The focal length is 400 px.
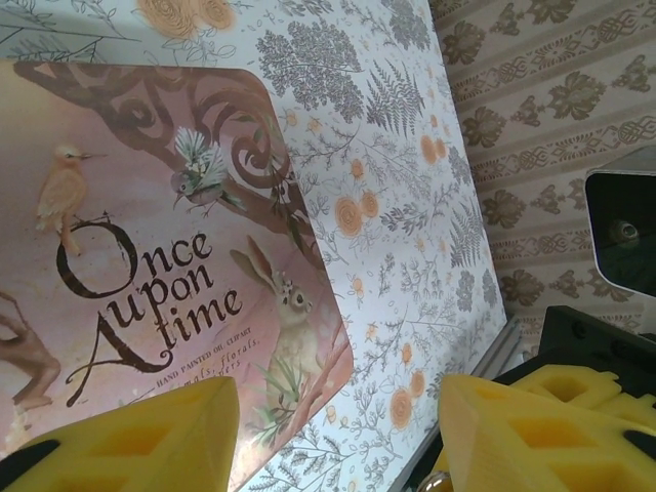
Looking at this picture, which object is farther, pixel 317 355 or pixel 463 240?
pixel 463 240

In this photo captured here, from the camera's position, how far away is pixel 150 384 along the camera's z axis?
0.146m

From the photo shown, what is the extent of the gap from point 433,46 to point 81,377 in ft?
2.088

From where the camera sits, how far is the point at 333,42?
16.18 inches

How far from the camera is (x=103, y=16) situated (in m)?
0.236

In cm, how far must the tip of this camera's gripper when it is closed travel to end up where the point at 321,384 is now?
12.2

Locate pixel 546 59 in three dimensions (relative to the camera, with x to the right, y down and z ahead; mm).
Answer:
(318, -276, 585)

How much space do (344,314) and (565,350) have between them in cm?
23.8

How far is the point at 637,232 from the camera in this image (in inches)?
4.71

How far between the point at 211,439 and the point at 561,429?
6.3 centimetres

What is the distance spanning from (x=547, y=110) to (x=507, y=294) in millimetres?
307

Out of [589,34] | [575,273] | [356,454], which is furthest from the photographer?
[575,273]

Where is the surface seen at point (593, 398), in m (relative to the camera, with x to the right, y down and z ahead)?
(0.075, 0.043, 0.112)

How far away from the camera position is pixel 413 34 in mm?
562

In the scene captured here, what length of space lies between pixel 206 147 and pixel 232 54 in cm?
16.8

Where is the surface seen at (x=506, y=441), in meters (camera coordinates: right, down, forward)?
(0.027, 0.030, 0.062)

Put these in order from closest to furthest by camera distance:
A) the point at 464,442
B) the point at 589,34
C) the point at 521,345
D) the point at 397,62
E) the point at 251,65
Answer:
the point at 464,442
the point at 251,65
the point at 397,62
the point at 589,34
the point at 521,345

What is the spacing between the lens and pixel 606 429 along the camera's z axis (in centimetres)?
6.4

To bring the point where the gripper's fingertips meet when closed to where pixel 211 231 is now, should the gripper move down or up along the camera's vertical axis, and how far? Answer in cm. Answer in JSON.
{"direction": "up", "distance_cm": 4.1}

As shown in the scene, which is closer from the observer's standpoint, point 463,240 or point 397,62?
point 397,62

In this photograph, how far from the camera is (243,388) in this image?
17.4 cm

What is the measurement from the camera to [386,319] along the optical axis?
411mm

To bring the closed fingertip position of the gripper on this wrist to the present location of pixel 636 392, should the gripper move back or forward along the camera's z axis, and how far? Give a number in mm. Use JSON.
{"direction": "forward", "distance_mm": 21}

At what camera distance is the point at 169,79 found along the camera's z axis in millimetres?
169

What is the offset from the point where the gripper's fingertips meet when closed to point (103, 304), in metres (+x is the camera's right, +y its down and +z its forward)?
(-0.081, -0.014, 0.044)

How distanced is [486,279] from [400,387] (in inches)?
11.52

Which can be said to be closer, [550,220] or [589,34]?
[589,34]
